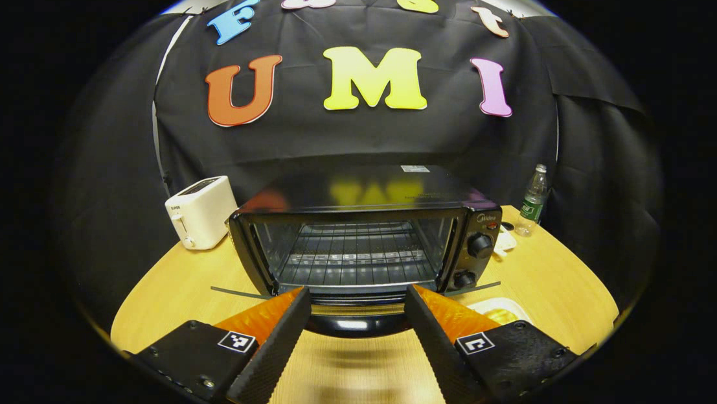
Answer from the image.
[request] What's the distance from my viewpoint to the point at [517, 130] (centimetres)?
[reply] 57.6
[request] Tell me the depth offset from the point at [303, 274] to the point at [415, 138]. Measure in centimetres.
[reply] 31.1
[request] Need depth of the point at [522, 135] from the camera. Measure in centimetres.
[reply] 58.0
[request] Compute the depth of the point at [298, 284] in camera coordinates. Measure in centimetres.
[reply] 26.8
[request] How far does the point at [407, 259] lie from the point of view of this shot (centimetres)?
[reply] 31.8
